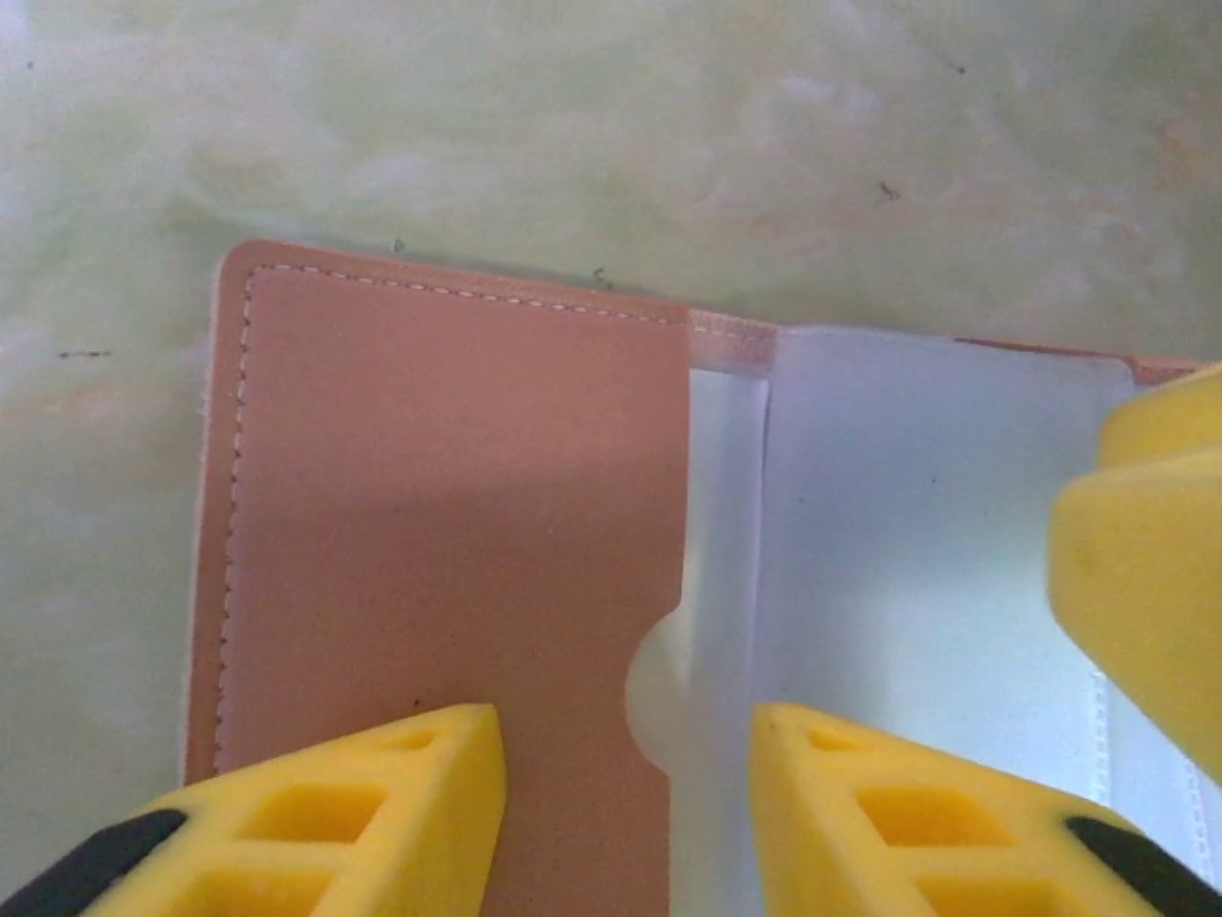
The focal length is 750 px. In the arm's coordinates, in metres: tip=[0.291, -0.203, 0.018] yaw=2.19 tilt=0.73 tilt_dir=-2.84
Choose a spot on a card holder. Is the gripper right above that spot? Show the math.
Card holder: pixel (442, 516)
Where the gripper would land: (612, 689)
Gap right in the picture ≈ -0.022 m
Gap up in the picture ≈ 0.022 m
Picture right, in the arm's axes = (cos(yaw), sin(yaw)) = (cos(2.19), sin(2.19)) = (-0.580, 0.814)
Picture up, in the arm's axes = (-sin(yaw), cos(yaw)) = (-0.814, -0.580)
Move = gap right × picture right + gap up × picture up = -0.022 × (-0.580, 0.814) + 0.022 × (-0.814, -0.580) = (-0.005, -0.031) m
Goal = tip + move = (0.291, -0.203) + (-0.005, -0.031) = (0.286, -0.234) m
Distance to move = √((-0.005)² + (-0.031)²) = 0.031 m
Lined up (within 0.02 m)? 0.031 ≥ 0.02, so no
